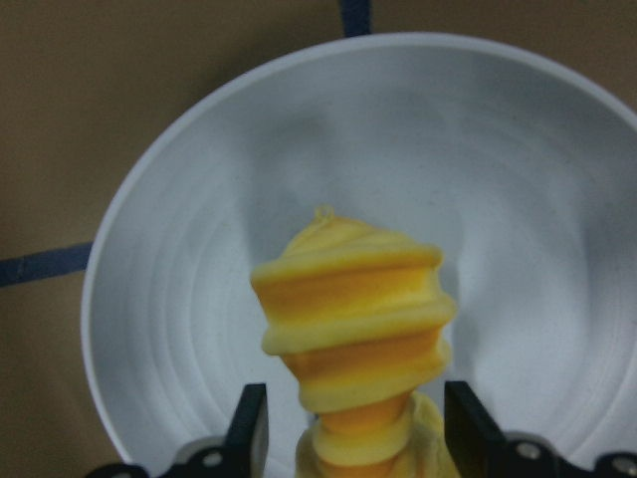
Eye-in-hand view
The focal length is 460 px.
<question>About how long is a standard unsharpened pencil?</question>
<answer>About 19 cm (7.5 inches)</answer>
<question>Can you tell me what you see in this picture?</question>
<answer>A yellow and orange twisted object, shaped like a soft-serve swirl, is between two dark gripper fingers over a round white dish on a brown surface with dark blue lines.</answer>
<question>how far left or right do the fingers have to go to be in line with the plate at [180, 300]
Use m. Roughly is fine. Return JSON. Count right as positive.</question>
<answer>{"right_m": -0.06}</answer>
<question>What's the move from fingertips to the point at [348, 310], per gripper axis, in m? Roughly is fine. Return JSON. Count right and down and forward as positive.</question>
<answer>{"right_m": 0.00, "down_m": -0.04, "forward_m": -0.03}</answer>
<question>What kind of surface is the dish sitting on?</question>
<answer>A brown surface with dark blue lines</answer>
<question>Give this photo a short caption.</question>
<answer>Yellow and orange swirl above a white dish</answer>
<question>Report the plate at [180, 300]'s offset above or below the gripper's aim line in the gripper frame. Use m. Roughly is fine. Return JSON. Count down as positive.</question>
<answer>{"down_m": -0.03}</answer>
